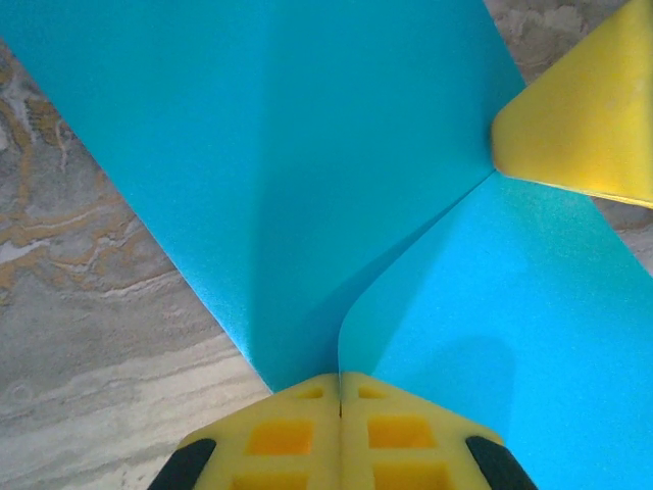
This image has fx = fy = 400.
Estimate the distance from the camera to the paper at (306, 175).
Roughly 9.0 cm
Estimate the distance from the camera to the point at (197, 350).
Roughly 8.6 cm
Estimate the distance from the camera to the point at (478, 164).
Roughly 10.1 cm
